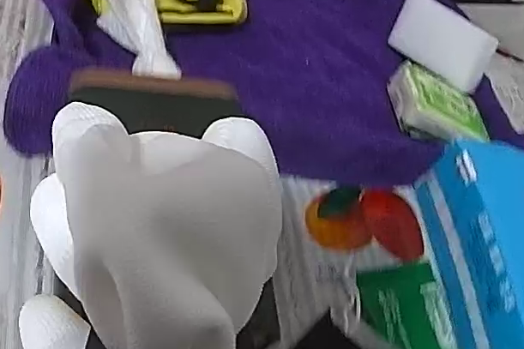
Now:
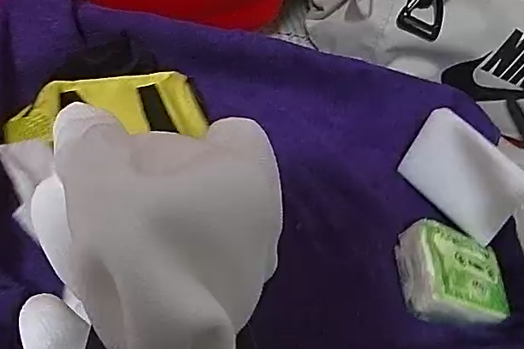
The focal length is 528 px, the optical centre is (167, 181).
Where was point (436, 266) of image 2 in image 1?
[419, 88]
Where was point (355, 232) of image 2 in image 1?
[353, 73]
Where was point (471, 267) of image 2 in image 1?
[449, 95]
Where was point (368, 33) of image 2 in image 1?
out of view
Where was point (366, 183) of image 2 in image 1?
[361, 46]
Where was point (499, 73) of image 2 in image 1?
out of view
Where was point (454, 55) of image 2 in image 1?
out of view
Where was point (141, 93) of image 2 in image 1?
out of view
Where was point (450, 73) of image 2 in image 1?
out of view
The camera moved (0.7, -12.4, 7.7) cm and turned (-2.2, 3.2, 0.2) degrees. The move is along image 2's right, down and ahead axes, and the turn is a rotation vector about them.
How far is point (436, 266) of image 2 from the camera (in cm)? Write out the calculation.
Match in image 1: (419, 88)
Lens distortion: too large to triangulate
Estimated depth ≈ 26.1 cm
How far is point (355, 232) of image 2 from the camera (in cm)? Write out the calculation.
Match in image 1: (353, 73)
Lens distortion: too large to triangulate
Estimated depth ≈ 29.2 cm
